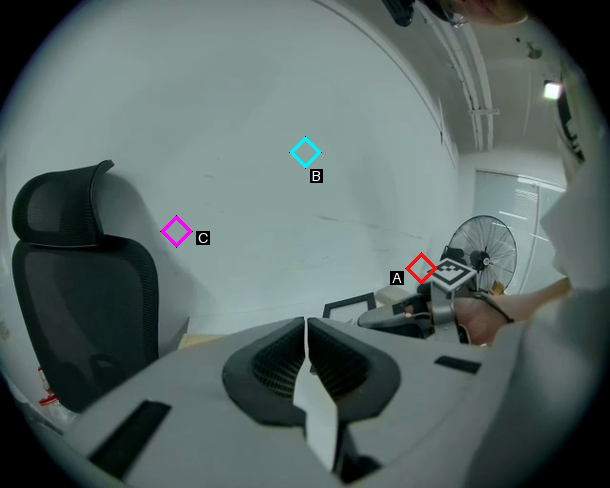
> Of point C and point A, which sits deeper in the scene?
point A
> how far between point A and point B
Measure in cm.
about 135.0 centimeters
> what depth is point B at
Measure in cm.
about 35.7 centimeters
